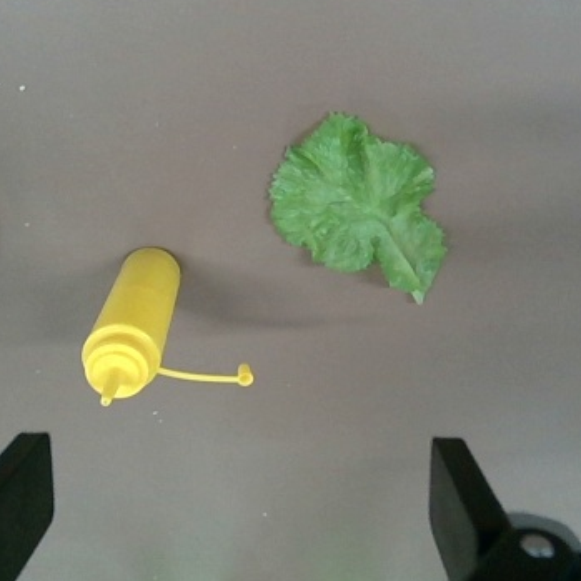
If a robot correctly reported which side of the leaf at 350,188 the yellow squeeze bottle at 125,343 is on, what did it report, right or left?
left
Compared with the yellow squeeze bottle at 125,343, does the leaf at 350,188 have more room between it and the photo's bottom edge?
yes
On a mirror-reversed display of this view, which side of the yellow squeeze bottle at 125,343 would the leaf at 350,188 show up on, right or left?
left
